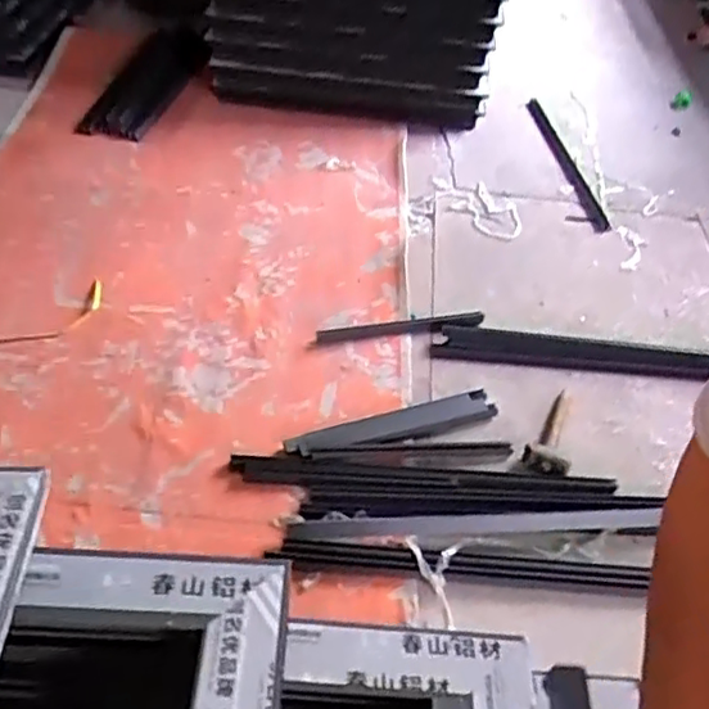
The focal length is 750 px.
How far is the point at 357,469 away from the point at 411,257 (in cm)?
73.0

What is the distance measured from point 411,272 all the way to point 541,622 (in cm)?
100.5

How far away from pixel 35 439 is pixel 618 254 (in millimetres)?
1652

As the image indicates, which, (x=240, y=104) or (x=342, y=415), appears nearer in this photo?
(x=342, y=415)

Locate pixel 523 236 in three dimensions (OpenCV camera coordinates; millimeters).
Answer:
(503, -350, 2227)

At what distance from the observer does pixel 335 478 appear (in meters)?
1.550

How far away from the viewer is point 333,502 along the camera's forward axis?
1513mm

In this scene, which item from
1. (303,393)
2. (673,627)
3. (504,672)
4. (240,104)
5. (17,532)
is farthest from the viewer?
(240,104)

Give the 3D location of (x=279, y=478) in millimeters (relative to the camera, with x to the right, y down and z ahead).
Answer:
(-156, 258, 1556)

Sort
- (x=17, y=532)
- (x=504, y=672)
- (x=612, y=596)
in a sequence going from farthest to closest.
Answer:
(x=612, y=596), (x=504, y=672), (x=17, y=532)

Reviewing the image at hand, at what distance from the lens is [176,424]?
1646 mm

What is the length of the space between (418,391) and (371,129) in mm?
1069

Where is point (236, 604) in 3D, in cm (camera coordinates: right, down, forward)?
(-7.4, 15.8, 47.4)

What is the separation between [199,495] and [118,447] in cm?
21.4

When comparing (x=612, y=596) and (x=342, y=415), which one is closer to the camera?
(x=612, y=596)

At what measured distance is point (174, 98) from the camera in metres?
2.360

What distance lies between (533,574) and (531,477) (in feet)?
0.728

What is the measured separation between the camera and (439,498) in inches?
60.58

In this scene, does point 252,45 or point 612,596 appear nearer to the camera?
point 612,596

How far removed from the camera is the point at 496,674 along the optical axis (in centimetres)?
52.7

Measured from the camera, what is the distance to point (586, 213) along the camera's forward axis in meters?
2.338

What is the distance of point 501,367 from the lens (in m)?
1.822

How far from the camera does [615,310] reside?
203.8cm
